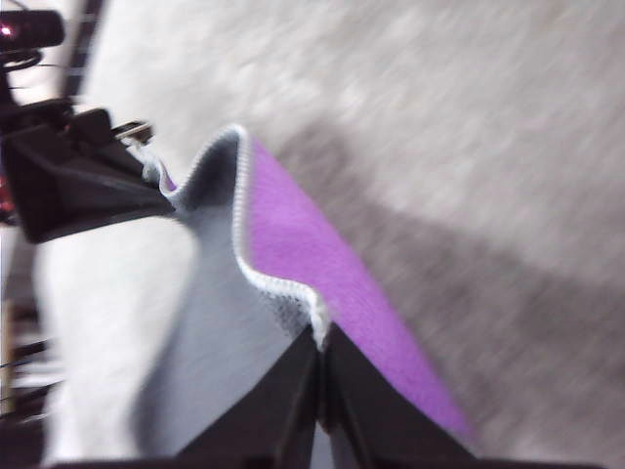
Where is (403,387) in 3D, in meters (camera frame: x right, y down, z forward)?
(0.025, 0.046, 0.132)

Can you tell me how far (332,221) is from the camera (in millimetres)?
204

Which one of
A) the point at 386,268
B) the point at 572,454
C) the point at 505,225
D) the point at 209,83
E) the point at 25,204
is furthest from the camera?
the point at 209,83

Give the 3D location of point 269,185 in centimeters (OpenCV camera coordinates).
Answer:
(-2.3, -2.1, 19.2)

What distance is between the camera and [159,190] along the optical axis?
0.23 m

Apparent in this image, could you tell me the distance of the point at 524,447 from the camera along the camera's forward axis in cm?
12.3

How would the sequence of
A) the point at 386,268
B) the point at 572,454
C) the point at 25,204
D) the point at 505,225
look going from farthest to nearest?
the point at 25,204, the point at 386,268, the point at 505,225, the point at 572,454

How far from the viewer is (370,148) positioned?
0.19 meters

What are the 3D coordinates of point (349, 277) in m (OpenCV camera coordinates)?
(0.010, 0.016, 0.162)

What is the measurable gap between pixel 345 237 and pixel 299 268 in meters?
0.04

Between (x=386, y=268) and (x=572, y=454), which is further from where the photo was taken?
(x=386, y=268)

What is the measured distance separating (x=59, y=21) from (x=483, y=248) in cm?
29.6

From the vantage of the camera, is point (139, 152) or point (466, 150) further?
point (139, 152)

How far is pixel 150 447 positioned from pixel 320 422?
258 millimetres

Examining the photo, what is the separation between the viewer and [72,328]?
1.844 ft

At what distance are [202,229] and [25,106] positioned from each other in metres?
0.12

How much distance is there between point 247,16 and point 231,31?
0.02 metres

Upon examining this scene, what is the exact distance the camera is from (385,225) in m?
0.18

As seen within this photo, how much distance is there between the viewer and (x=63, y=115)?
0.25 m

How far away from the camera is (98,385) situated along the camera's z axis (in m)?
0.44

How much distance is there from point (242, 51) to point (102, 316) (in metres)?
0.32

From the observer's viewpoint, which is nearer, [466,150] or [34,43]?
[466,150]

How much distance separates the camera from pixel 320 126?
8.92 inches
